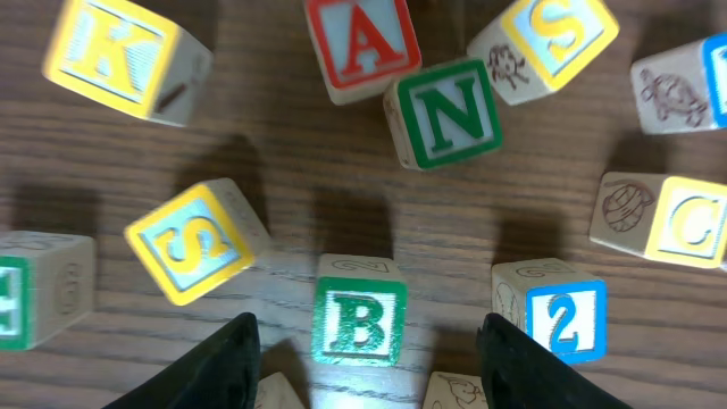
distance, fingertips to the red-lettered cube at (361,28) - 8.8 cm
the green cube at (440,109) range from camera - 11.5 cm
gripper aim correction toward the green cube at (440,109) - 2.4 cm right; 4.8 cm up
